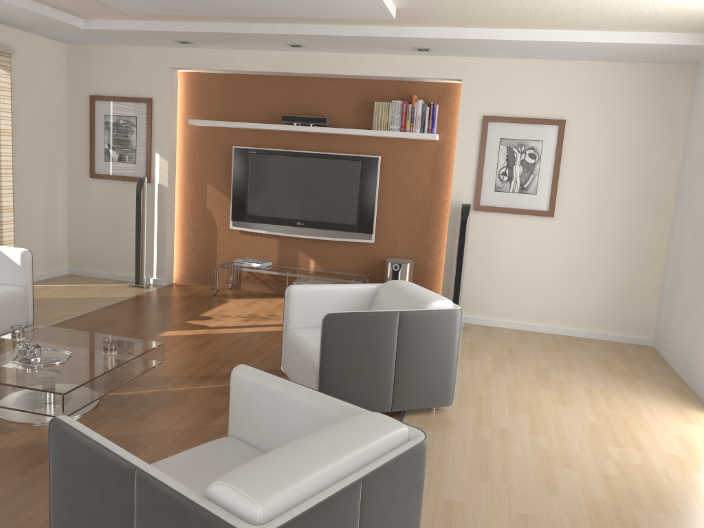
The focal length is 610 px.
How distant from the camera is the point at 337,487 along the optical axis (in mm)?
1536

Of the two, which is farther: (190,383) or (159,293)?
(159,293)

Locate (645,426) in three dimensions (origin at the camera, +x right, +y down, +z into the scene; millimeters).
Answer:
(1808, 1000, 3750)

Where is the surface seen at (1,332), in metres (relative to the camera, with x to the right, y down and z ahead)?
(-2.51, 0.49, 4.37)

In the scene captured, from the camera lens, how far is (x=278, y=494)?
1428mm

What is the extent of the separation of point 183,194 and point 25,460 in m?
4.30

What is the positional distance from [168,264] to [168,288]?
0.30 metres

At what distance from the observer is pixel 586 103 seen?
5.48m

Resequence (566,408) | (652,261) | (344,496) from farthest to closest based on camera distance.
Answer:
(652,261), (566,408), (344,496)

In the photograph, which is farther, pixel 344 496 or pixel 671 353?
pixel 671 353

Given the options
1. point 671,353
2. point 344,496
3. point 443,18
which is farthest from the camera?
point 671,353

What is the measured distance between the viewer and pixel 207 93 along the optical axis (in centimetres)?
653

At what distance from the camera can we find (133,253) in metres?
6.73

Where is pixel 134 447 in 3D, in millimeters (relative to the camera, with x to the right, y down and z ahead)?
(-1081, 913, 3028)

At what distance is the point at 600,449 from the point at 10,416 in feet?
10.5

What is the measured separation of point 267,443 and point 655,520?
1778mm

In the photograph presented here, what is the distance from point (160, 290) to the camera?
6.45 meters

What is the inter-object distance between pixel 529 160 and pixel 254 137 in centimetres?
284

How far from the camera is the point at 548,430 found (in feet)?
11.8

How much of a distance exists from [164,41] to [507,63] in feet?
10.8

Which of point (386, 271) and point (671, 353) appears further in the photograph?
point (386, 271)

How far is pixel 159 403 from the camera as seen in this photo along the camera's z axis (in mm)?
3571

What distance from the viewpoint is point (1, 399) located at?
120 inches
